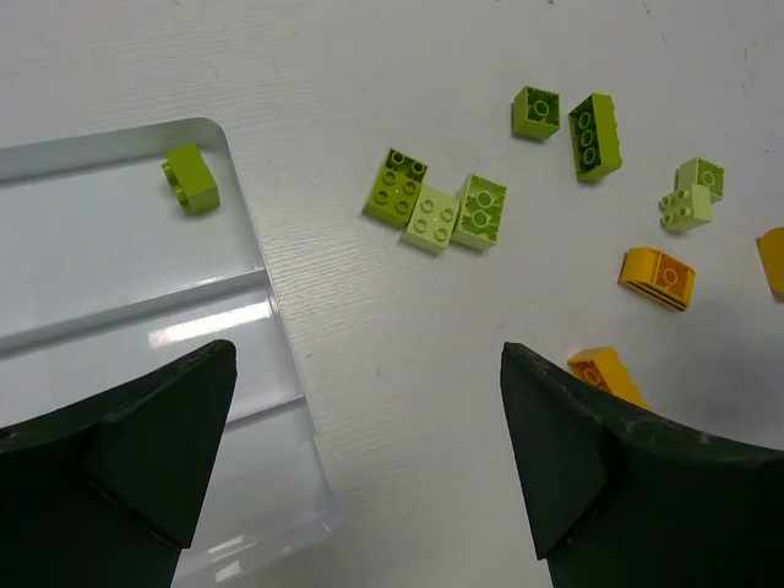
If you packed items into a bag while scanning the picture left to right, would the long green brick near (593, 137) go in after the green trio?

yes

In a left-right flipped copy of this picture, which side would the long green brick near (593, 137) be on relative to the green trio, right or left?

left

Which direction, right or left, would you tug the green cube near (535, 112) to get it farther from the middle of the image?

right

